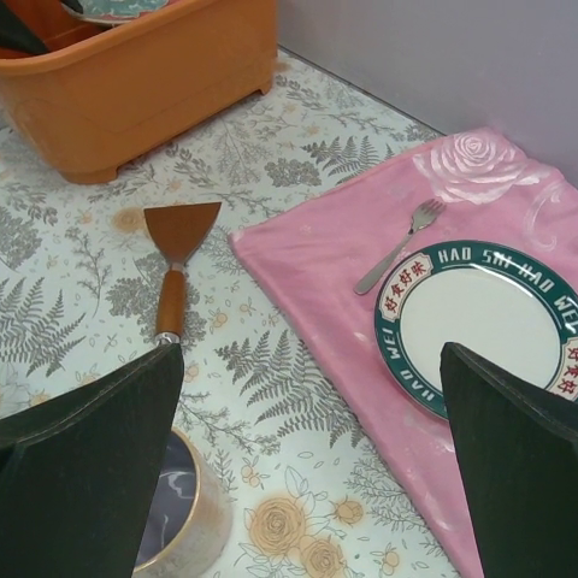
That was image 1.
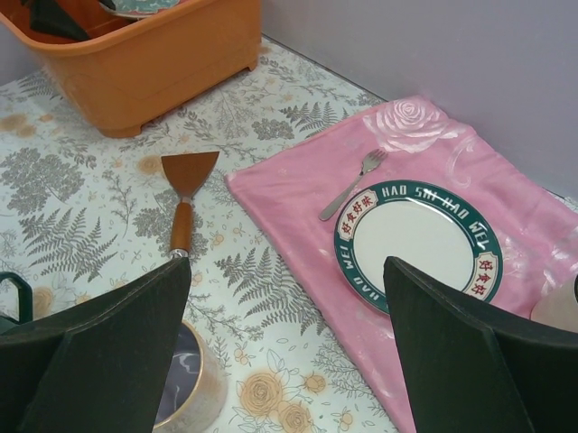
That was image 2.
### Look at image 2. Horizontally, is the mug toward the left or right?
left

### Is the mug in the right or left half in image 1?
left

